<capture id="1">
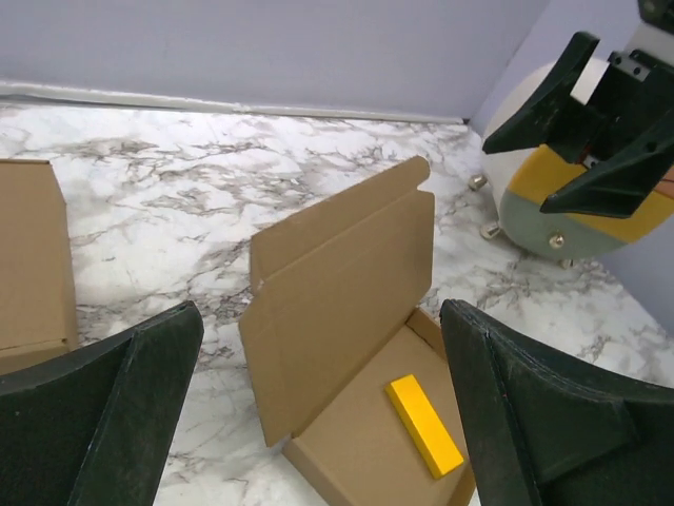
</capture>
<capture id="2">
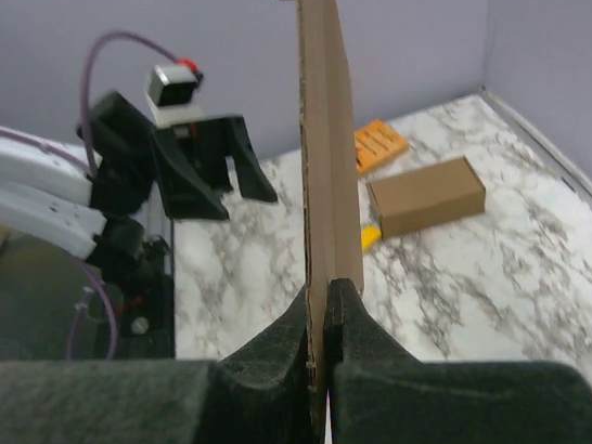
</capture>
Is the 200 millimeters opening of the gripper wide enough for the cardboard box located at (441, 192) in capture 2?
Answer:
Yes
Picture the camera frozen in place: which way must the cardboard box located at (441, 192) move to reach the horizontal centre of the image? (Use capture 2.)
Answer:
Left
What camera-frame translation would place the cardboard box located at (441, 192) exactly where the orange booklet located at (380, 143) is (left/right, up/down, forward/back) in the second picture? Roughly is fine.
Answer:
Left: 90 millimeters / up: 113 millimeters / forward: 158 millimeters
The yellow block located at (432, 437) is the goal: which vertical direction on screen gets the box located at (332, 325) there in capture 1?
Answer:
Down
